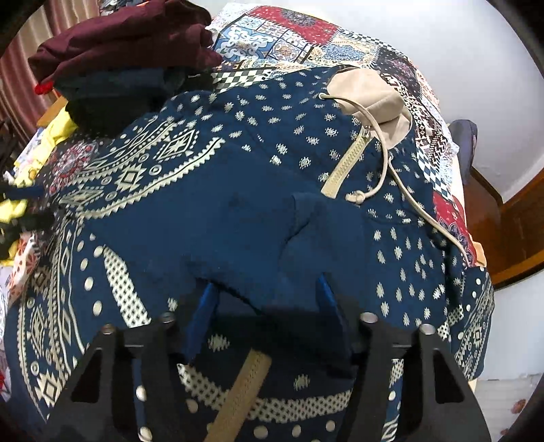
Quick one: point (430, 205) or point (357, 321), which is farther out from the camera?
1. point (357, 321) 2. point (430, 205)
=> 2.
Give the depth of point (410, 283) relative to the camera.
1. 0.165m 2. 0.085m
=> 1.
how far away is point (246, 379) from the camera in this shot
1. 0.046m 2. 0.065m 3. 0.093m 4. 0.032m
=> 3.
